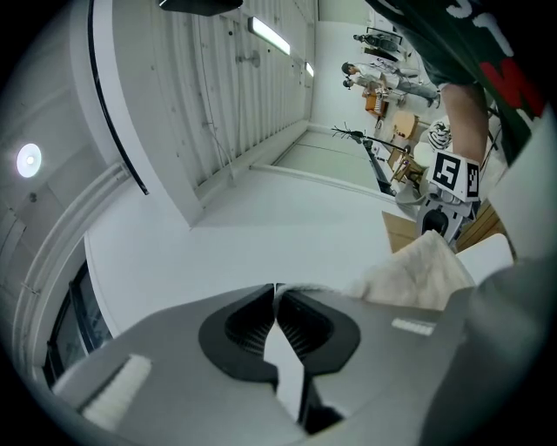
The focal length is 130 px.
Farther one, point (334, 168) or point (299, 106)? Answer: Point (299, 106).
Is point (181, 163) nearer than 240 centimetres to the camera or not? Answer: Yep.
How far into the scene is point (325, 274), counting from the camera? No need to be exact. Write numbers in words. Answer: Seventy-nine centimetres.
